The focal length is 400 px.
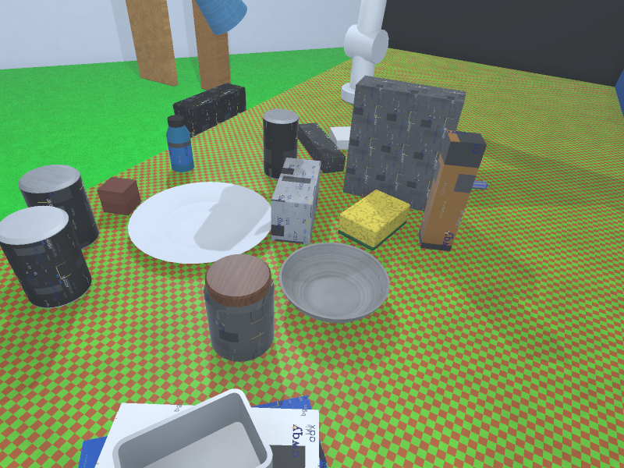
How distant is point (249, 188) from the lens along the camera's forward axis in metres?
0.761

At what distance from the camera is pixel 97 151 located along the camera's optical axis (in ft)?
7.262

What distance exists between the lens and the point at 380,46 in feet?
3.566

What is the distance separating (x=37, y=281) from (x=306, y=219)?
0.351 meters

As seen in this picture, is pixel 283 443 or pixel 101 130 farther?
pixel 101 130

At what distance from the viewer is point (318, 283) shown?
561 millimetres

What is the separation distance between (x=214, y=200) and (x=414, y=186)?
1.163ft

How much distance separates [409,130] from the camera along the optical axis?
0.657m

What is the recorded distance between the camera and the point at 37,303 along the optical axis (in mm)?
496

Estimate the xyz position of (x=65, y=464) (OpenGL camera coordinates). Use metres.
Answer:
(-0.222, -0.208, -0.362)

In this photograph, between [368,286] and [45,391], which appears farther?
[368,286]

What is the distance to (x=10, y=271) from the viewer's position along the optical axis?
0.552 metres

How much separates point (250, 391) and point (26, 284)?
298 mm

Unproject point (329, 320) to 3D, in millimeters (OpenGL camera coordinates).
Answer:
(21, -101, -472)

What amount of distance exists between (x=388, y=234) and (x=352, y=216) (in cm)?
7.0

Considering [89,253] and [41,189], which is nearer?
[41,189]

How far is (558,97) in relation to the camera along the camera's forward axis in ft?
4.381
